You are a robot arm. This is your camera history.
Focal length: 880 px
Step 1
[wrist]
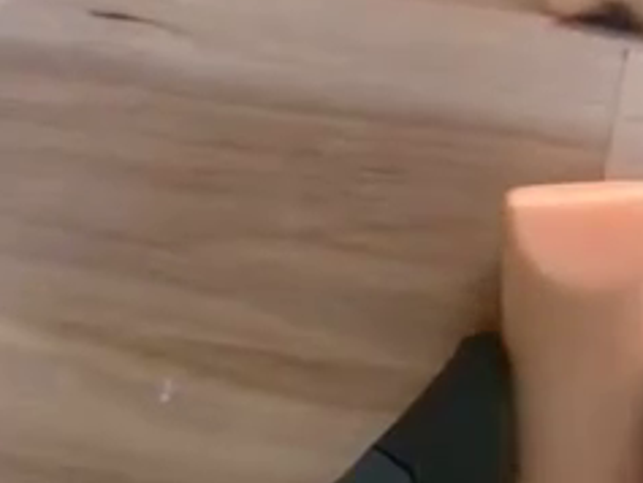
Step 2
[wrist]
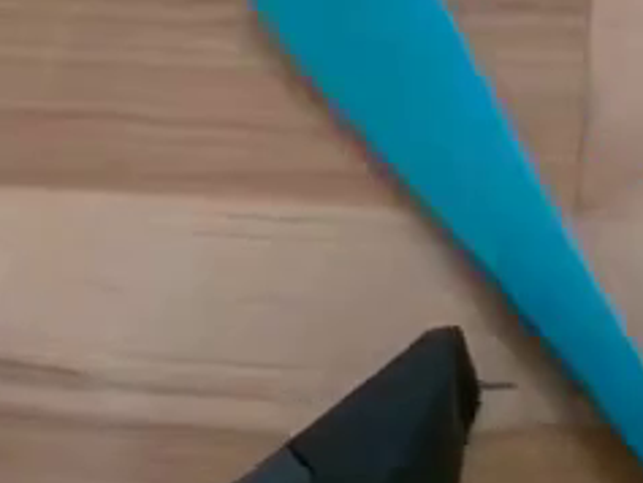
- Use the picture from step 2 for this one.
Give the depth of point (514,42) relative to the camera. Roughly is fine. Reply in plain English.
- Looking through the camera, point (514,42) is about 10 cm away.
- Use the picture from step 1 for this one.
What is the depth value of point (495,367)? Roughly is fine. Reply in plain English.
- Relative to the camera, point (495,367) sits at a depth of 9 cm.
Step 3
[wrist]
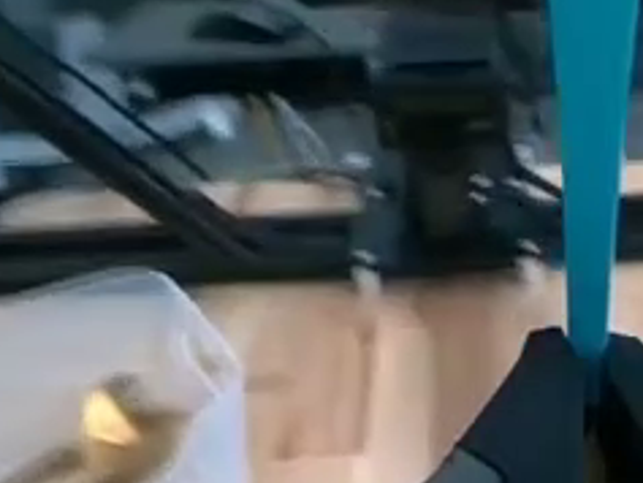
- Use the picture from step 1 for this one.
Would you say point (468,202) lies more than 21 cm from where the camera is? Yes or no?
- no
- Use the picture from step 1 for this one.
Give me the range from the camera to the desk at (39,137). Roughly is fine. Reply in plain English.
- The camera is separated from the desk at (39,137) by 11 cm.
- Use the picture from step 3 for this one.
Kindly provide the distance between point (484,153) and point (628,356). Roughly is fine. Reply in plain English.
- The 3D distance between point (484,153) and point (628,356) comes to 48 cm.
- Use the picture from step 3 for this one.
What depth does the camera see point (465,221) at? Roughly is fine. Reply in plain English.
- Point (465,221) appears at a camera distance of 57 cm.
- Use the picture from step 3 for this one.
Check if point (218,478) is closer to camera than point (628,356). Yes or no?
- no
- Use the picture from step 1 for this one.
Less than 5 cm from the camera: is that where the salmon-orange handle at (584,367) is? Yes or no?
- no
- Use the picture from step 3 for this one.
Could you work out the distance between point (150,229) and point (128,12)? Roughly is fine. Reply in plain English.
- As the crow flies, point (150,229) to point (128,12) is 134 cm.
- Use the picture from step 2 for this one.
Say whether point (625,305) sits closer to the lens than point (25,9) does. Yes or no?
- yes
